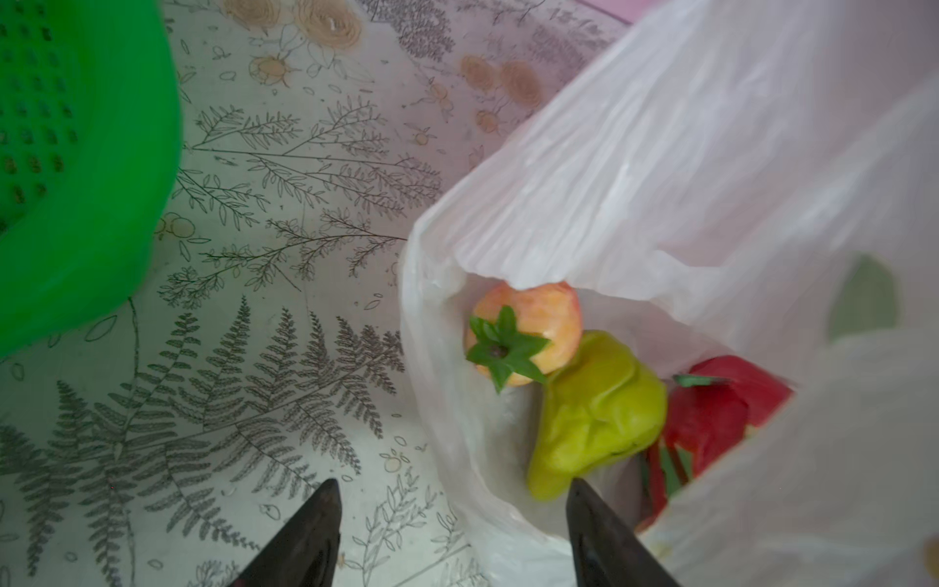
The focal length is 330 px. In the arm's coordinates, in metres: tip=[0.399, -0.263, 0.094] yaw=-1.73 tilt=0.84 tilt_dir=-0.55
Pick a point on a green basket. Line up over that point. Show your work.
Green basket: at (89, 102)
Spot straight below the gripper: (389, 463)
Offset right in the picture ≈ -0.089 m
Offset up in the picture ≈ 0.082 m
Picture right, in the arm's axes = (cos(yaw), sin(yaw)) = (cos(-1.73), sin(-1.73)) = (-0.159, -0.987)
Picture up, in the arm's axes = (-sin(yaw), cos(yaw)) = (0.987, -0.159)
Move = offset right × picture right + offset up × picture up = -0.089 × (-0.159, -0.987) + 0.082 × (0.987, -0.159) = (0.095, 0.075) m
Goal = tip + move = (0.399, -0.263) + (0.095, 0.075) = (0.494, -0.188) m
Length of the move = √(0.095² + 0.075²) = 0.121 m
Lined up before moving (within 0.02 m)? 0.121 ≥ 0.02, so no
